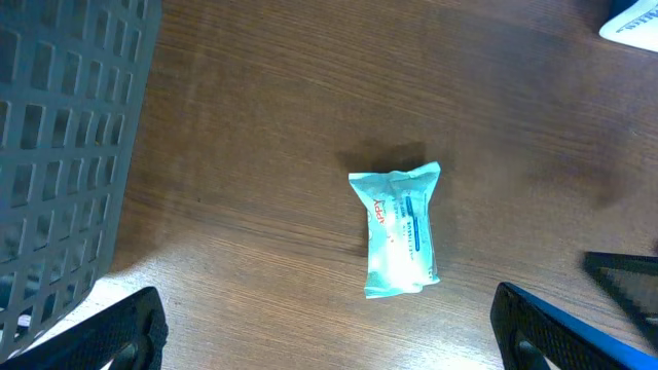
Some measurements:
is point (x=185, y=285) more distant from the lens than point (x=12, y=256)
Return a boolean. True
Need depth of point (x=217, y=42) from the camera. (Unit: cm) 33.4
What depth would a depth sensor at the camera report for point (x=441, y=303) in cm? 35.2
is the camera less than 30 centimetres away from point (x=170, y=234)
Return a boolean. False
Report the depth value at point (x=437, y=281). (Unit: cm) 31.9
Less than 20 centimetres between the lens and point (x=328, y=111)? Return a boolean. False
